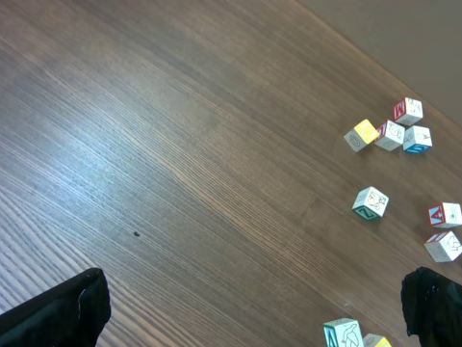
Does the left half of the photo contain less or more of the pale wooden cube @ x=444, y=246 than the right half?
less
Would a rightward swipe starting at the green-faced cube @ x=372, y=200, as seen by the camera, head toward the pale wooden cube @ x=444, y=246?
yes
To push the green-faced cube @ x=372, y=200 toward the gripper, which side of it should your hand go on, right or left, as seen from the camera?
right
